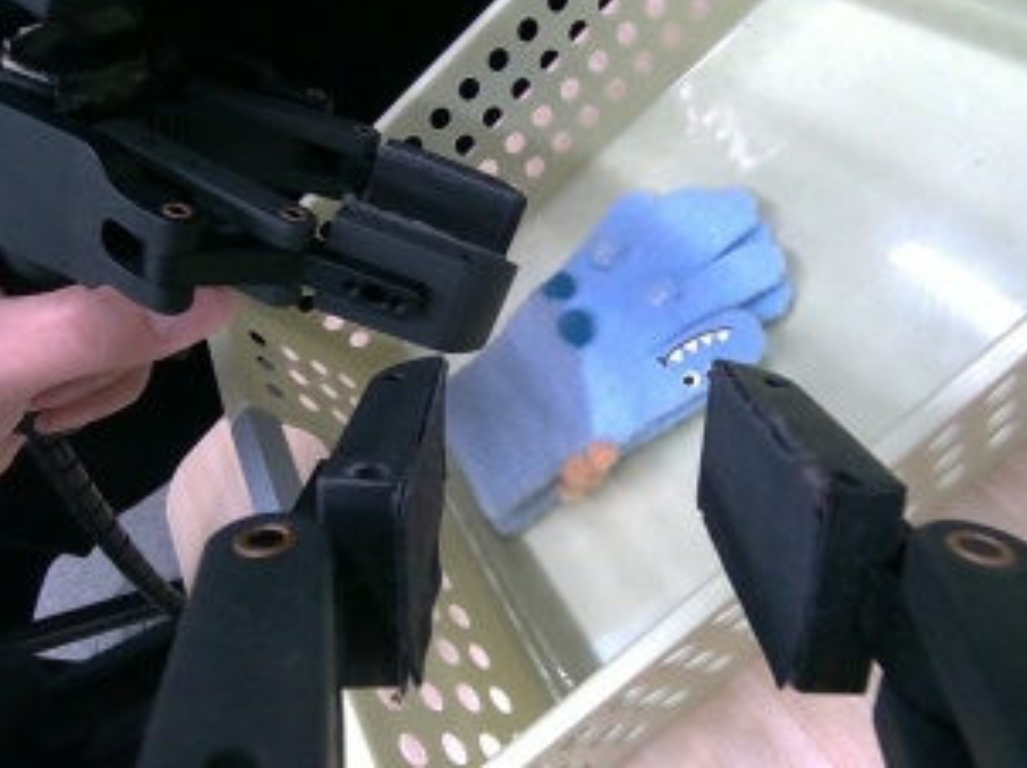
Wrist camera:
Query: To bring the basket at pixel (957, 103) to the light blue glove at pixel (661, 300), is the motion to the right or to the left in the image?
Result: left
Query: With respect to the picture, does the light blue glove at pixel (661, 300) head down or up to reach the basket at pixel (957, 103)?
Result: up
